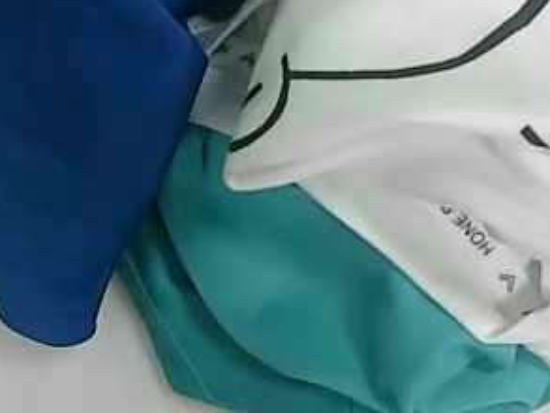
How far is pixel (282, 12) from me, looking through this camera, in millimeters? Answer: 200 millimeters
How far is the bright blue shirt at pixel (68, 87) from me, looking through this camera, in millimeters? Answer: 238 millimeters
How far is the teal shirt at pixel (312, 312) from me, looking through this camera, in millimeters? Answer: 246 millimeters
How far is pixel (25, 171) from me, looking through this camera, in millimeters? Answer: 244 millimeters
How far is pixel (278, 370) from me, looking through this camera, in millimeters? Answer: 249 millimeters
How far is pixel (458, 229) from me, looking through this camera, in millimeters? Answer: 220 millimeters
